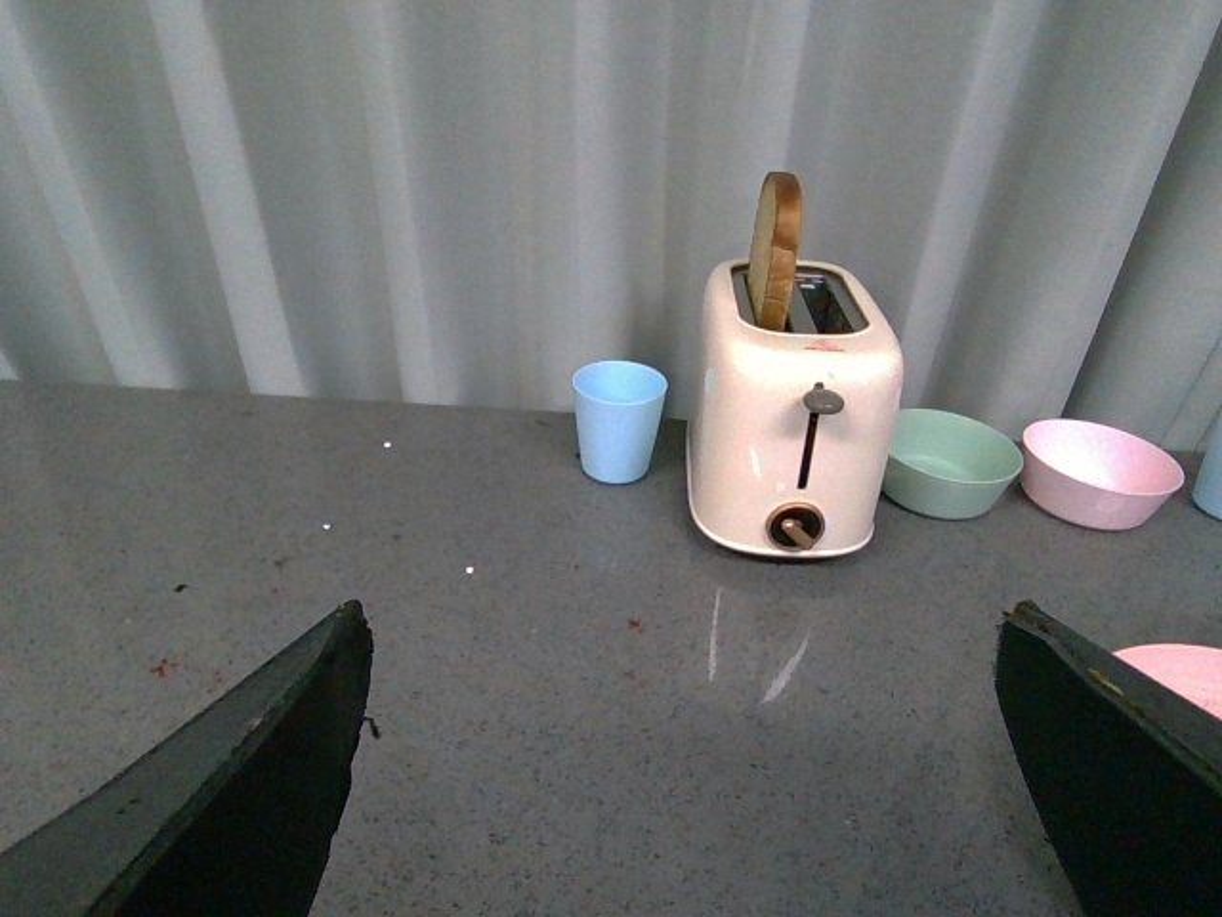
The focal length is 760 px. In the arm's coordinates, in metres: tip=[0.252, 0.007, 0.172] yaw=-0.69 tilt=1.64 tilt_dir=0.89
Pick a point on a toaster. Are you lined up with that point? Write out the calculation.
Toaster: pixel (793, 409)
Where the gripper would land if it went straight down: below the image
Error right in the image ≈ 0.110 m
Error up in the image ≈ 0.368 m
Image right, in the arm's axes = (cos(yaw), sin(yaw)) = (cos(-0.69), sin(-0.69)) = (0.771, -0.637)
Image up, in the arm's axes = (-sin(yaw), cos(yaw)) = (0.637, 0.771)
Move = error right * image right + error up * image up = 0.110 * (0.771, -0.637) + 0.368 * (0.637, 0.771) = (0.319, 0.214) m
Goal = tip + move = (0.252, 0.007) + (0.319, 0.214) = (0.571, 0.221) m
Distance to move = sqrt(0.319^2 + 0.214^2) = 0.384 m
Lined up (within 0.02 m)? 0.384 >= 0.02, so no
